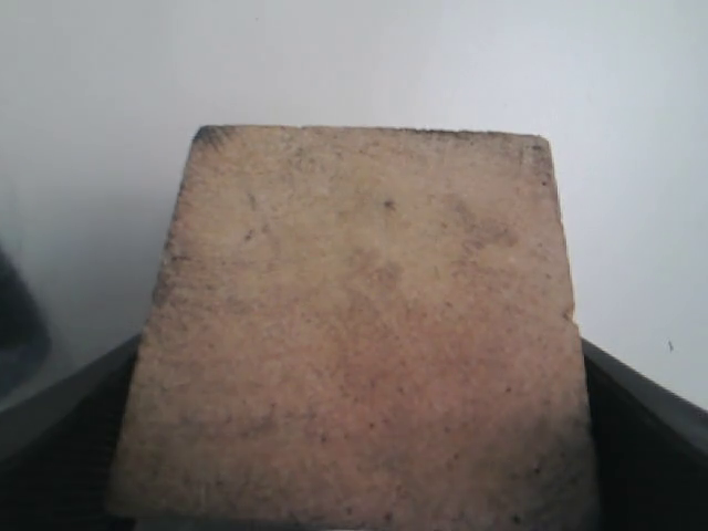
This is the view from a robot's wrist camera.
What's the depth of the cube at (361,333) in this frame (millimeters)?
Seen from the camera, the cube at (361,333) lies at a depth of 98 mm.
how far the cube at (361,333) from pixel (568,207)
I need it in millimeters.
The straight-line distance between the cube at (361,333) and pixel (568,207) is 157 mm.
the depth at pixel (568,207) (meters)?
The depth of pixel (568,207) is 0.225 m.
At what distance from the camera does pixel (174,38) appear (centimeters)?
Measured from the camera, pixel (174,38) is 21.0 cm away.
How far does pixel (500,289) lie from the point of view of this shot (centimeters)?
Pixel (500,289) has a depth from the camera of 10.1 cm.
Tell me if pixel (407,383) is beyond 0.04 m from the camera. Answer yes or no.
Yes
